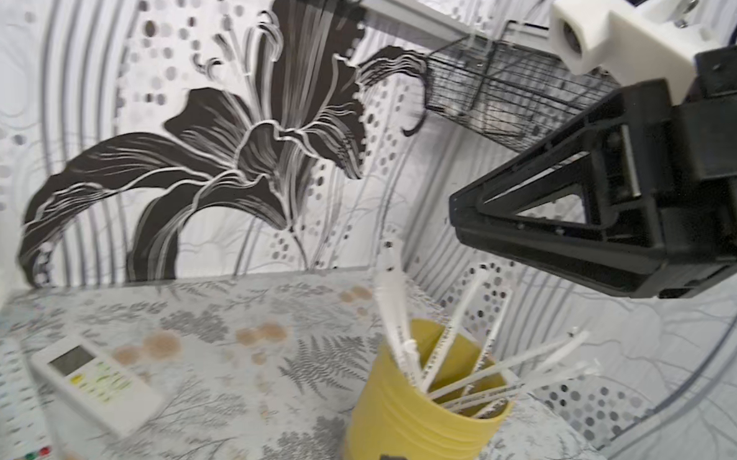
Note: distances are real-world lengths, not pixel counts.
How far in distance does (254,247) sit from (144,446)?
36.4 cm

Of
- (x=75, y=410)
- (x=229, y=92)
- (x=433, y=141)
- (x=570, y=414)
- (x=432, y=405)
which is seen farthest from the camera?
(x=433, y=141)

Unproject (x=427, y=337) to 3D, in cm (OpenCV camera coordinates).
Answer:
(5.5, 10.1, 42.8)

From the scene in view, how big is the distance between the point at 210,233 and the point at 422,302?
39.8cm

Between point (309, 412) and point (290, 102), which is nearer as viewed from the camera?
point (309, 412)

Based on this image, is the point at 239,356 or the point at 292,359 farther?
the point at 292,359

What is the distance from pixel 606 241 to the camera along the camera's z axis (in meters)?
0.172

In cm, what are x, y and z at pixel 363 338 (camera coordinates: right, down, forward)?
(-1.1, 15.3, 62.8)

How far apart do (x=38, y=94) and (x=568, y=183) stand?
1.641ft

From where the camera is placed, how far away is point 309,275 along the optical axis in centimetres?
72.2

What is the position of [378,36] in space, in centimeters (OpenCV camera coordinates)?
(1.1, -27.0, 64.5)

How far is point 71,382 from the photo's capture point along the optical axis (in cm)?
36.1

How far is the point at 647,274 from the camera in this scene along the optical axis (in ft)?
0.555

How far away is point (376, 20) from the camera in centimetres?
62.8

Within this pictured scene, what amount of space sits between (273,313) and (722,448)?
58.3cm

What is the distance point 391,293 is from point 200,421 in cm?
23.8

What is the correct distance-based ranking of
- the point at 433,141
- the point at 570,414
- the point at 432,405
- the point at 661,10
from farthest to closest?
1. the point at 433,141
2. the point at 570,414
3. the point at 432,405
4. the point at 661,10

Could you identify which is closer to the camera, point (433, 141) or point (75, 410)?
point (75, 410)

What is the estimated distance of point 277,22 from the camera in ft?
1.765

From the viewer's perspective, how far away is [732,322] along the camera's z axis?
1.881ft

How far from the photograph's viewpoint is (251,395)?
1.494ft

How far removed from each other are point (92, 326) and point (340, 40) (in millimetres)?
480

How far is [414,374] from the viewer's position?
35.0 centimetres
